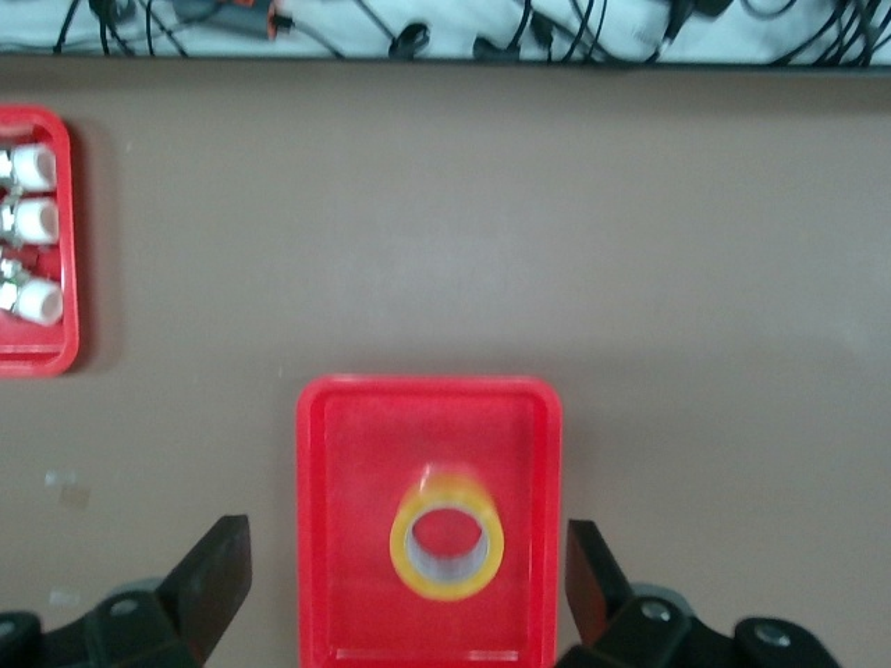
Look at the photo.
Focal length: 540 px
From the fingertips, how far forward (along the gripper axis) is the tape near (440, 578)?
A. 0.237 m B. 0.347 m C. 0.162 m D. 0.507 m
B.

